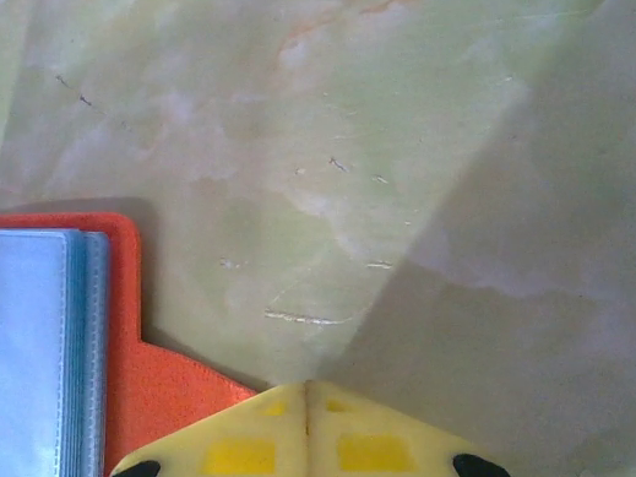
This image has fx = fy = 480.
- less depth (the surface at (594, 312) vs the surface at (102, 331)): The surface at (594, 312)
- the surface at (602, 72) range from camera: 3.0 inches
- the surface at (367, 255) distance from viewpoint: 3.7 inches
